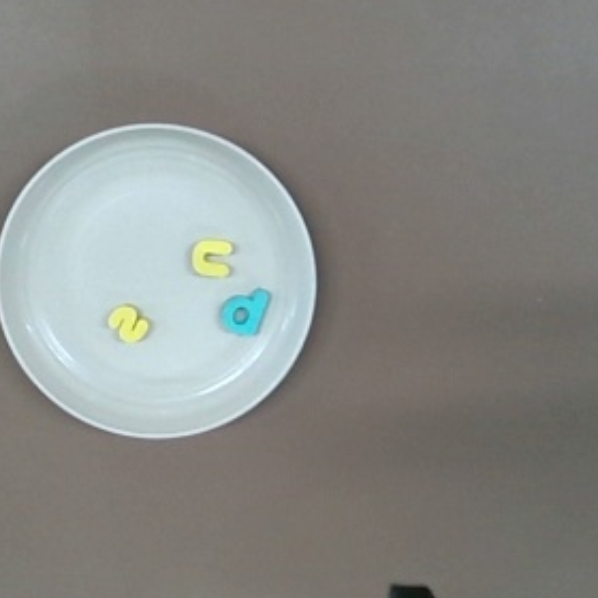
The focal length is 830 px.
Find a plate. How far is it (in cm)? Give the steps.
Position in the image: (154, 255)
Edge pixels: (155, 124), (155, 436)
Span in pixels = 436 - 124 = 312 px
Physical span ~ 19.9 cm
Distance from the camera = focal length * physical span / span in pixels = 830 * 19.9 / 312 = 52.9 cm
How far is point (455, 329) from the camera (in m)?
0.540
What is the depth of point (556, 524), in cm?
56.9
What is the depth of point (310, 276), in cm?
51.2
